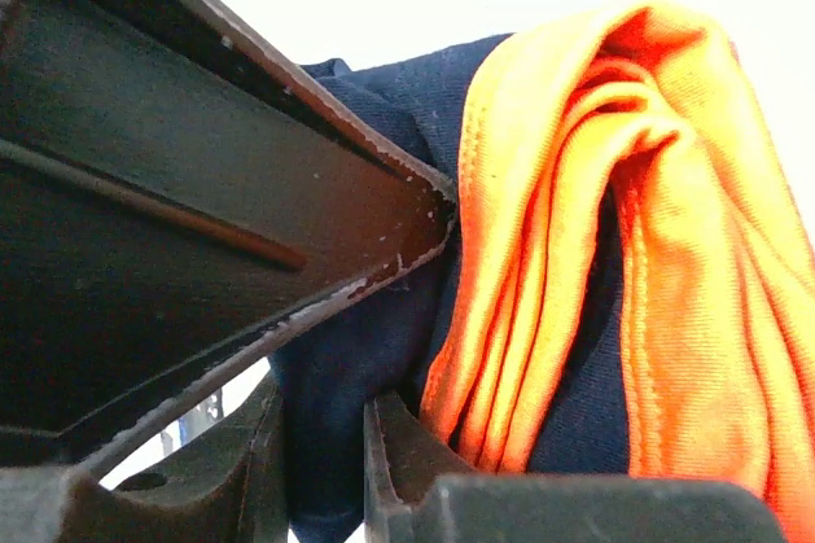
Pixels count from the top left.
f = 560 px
**Question:** Where would you grab the orange waistband located at (x=610, y=106), its left or right side, to pull it out toward the nearest side edge of the image?
**Answer:** right

**Question:** To keep clear of the orange waistband located at (x=610, y=106), should the operator jog the gripper to the left or right, as seen in the camera image?
**Answer:** left

